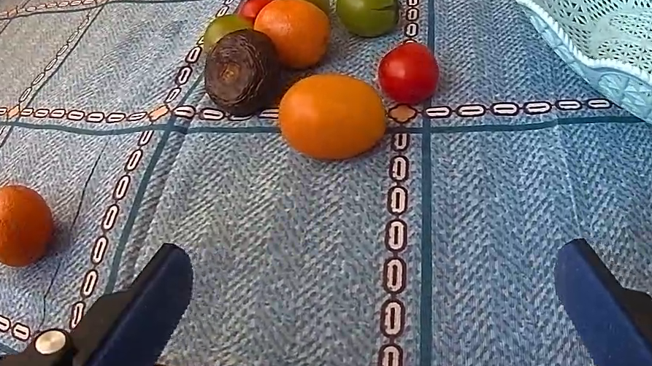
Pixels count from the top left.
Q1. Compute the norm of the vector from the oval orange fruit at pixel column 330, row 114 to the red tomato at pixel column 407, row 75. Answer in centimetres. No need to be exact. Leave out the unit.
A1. 4

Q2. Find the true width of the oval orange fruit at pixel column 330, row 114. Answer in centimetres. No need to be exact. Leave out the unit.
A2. 4

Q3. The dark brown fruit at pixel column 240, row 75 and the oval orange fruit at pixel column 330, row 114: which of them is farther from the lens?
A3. dark brown fruit

